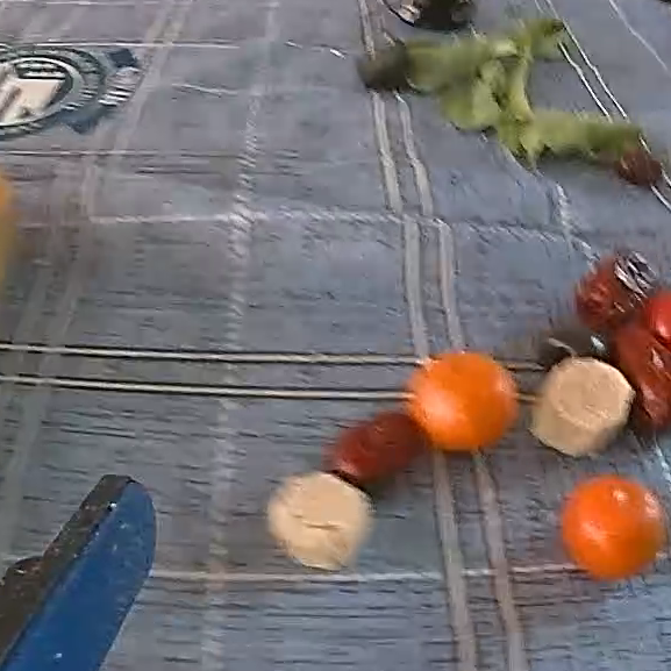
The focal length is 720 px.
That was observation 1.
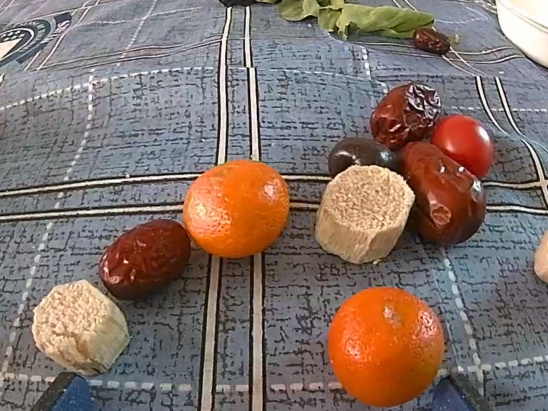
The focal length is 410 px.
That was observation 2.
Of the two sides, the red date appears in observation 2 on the left.
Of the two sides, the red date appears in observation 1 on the right.
